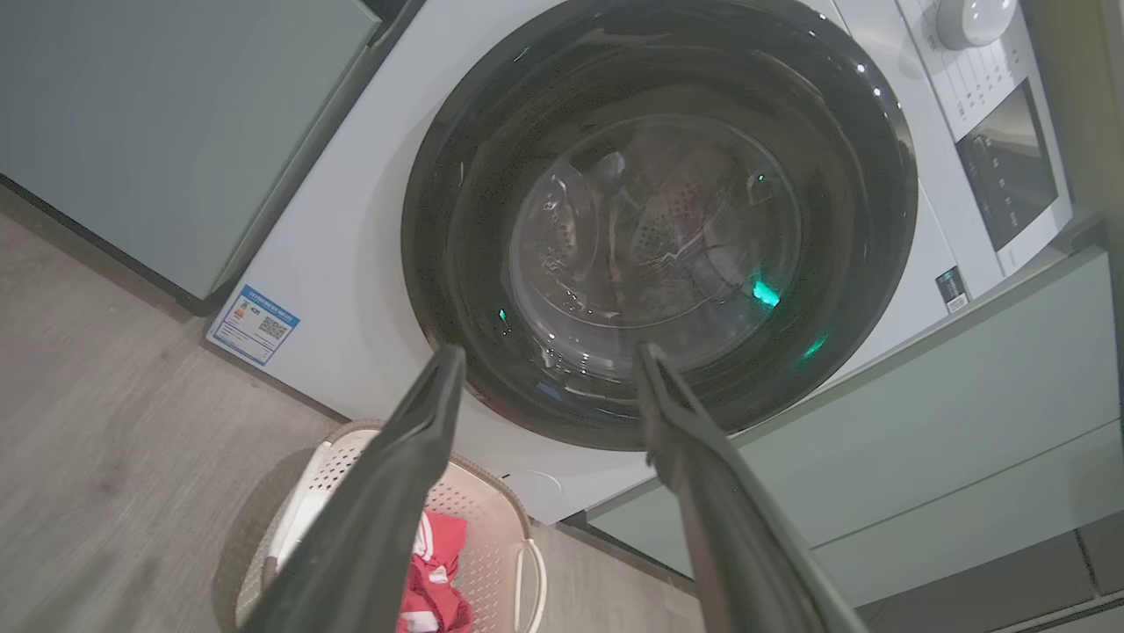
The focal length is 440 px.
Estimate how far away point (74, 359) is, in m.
0.45
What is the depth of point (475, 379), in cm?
49.7
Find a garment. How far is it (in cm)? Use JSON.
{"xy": [435, 605], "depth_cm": 47.7}
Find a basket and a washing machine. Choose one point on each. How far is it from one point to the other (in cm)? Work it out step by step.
Basket: pixel (470, 495), depth ≈ 58.1 cm
Washing machine: pixel (739, 181), depth ≈ 41.8 cm
Offset across the image ≈ 47.7 cm
Depth offset = 58.1 - 41.8 = 16.3 cm
Distance = √(offset across the image² + depth offset²) = √(47.7² + 16.3²) = 50.4 cm
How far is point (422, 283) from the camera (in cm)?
43.2
